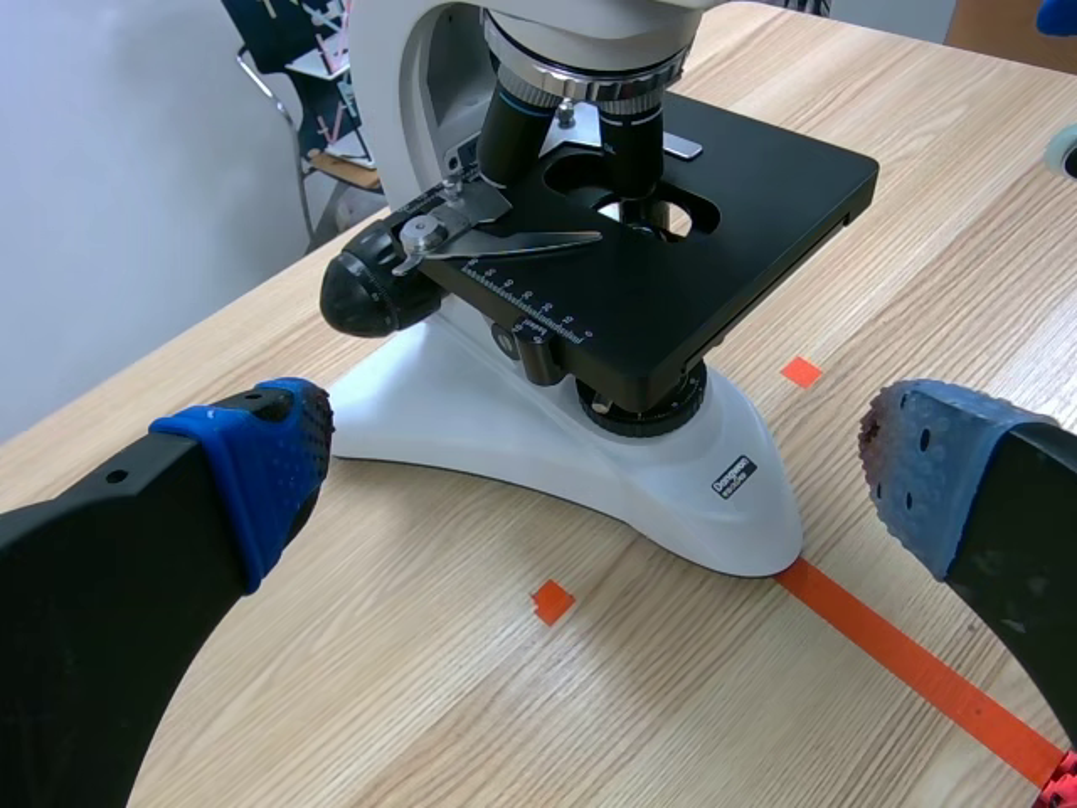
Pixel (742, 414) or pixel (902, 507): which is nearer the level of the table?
pixel (742, 414)

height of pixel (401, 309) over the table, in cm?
12.6

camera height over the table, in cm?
33.8

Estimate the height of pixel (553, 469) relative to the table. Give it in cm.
4.8

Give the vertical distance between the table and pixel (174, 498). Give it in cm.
27.7

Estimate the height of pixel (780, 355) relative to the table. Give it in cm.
0.0

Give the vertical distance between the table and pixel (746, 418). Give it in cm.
6.2

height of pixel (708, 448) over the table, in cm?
6.4

